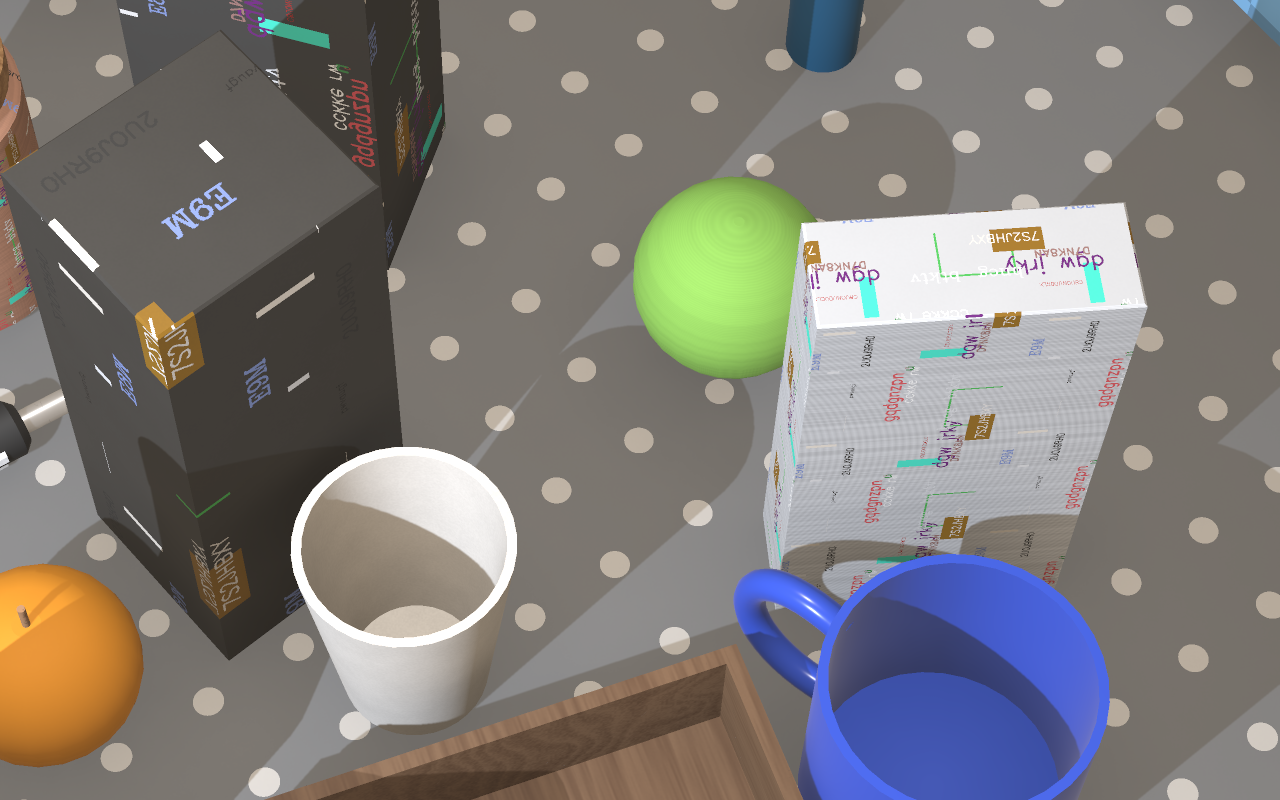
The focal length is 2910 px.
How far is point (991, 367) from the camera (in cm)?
81.8
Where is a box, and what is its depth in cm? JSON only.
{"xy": [211, 323], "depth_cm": 77.1}
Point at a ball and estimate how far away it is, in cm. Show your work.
Position in the image: (721, 275)
Edges: (694, 370), (741, 177)
Span in pixels = √((741 − 694)² + (370 − 177)²) = 199 px
Real span ≈ 6.4 cm
Distance from the camera = focal length × real span ÷ span in pixels = 2910 × 6.4 ÷ 199 = 93.6 cm
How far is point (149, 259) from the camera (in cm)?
76.9
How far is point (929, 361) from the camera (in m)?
0.812
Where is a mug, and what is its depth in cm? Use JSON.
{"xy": [938, 682], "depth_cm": 92.4}
